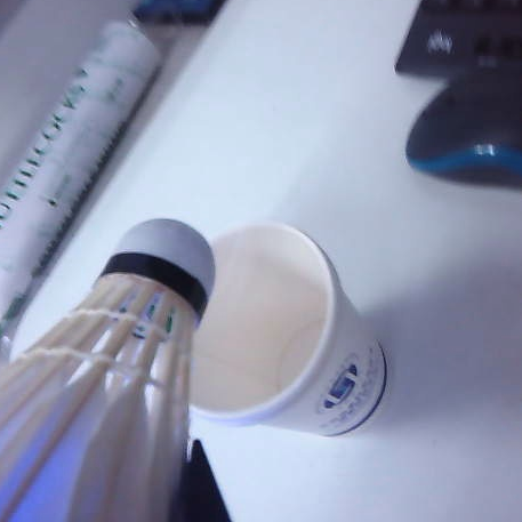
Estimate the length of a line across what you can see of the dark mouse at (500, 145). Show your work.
Real size ≈ 4.9 cm
Opposite edges: (498, 185), (505, 77)
Apparent size = sqrt((505 - 498)^2 + (185 - 77)^2) = 108 px
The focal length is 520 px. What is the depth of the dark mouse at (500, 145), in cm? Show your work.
Distance = focal length * real size / apparent size = 520 * 4.9 / 108 = 23.6 cm
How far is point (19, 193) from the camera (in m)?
0.505
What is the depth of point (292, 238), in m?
0.185
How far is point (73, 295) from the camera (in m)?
0.393
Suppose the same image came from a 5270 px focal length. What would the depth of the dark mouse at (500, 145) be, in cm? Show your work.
Distance = focal length * real size / apparent size = 5270 * 4.9 / 108 = 239.1 cm
